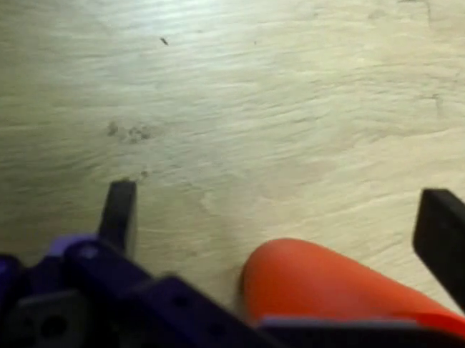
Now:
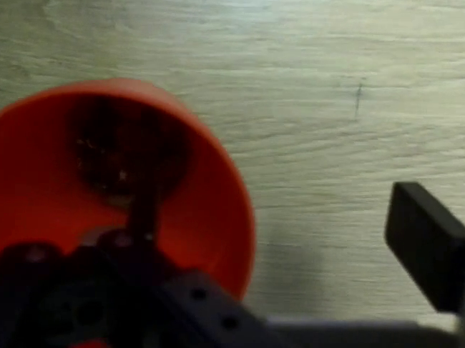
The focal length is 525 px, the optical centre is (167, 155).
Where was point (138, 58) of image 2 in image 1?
[279, 219]
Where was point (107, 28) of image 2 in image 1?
[252, 203]
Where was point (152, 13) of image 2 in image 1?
[282, 183]
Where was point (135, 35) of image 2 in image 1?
[273, 202]
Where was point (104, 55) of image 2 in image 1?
[253, 223]
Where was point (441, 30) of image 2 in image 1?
out of view
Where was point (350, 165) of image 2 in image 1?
hidden
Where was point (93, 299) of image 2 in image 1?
on the gripper
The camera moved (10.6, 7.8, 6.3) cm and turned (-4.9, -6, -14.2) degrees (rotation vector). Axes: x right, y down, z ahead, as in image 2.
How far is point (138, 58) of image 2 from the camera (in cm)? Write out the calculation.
Match in image 1: (279, 219)
Lens distortion: small
Without the rotation = (279, 219) rotated by (4.9, 6, 14.2) degrees = (322, 208)
Disparity in x = 322 - 138 = 184 px
Pixels from centre = 322 - 167 = 155 px
Depth = (focal length * move right - pixels from centre * move ahead) / disparity = (525 * 10.6 - 155 * 6.3) / 184 = (5565 - 976.5) / 184 = 4588.5 / 184 = 24.9 cm
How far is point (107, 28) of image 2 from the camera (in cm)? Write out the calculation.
Match in image 1: (252, 203)
Lens distortion: small
Without the rotation = (252, 203) rotated by (4.9, 6, 14.2) degrees = (299, 185)
Disparity in x = 299 - 107 = 192 px
Pixels from centre = 299 - 167 = 132 px
Depth = (focal length * move right - pixels from centre * move ahead) / disparity = (525 * 10.6 - 132 * 6.3) / 192 = (5565 - 831.6) / 192 = 4733.4 / 192 = 24.7 cm
